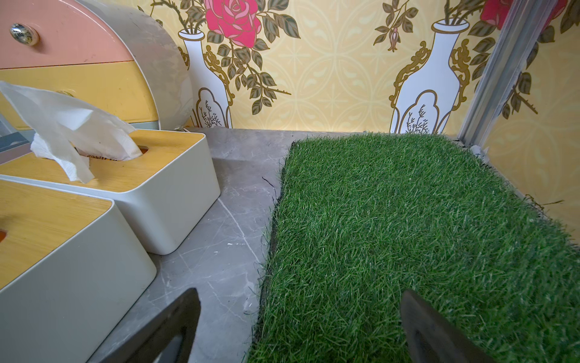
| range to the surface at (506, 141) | 39.5 cm |
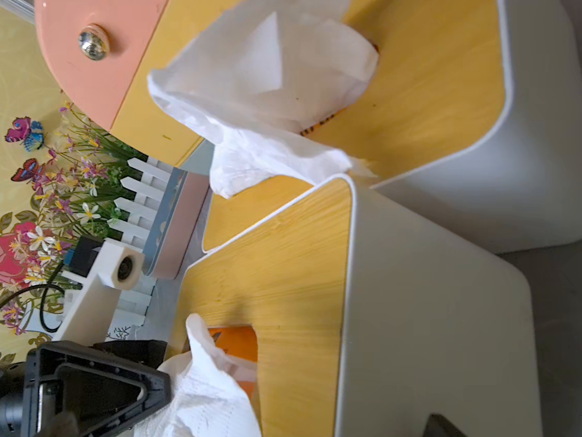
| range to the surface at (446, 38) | 14.4 cm |
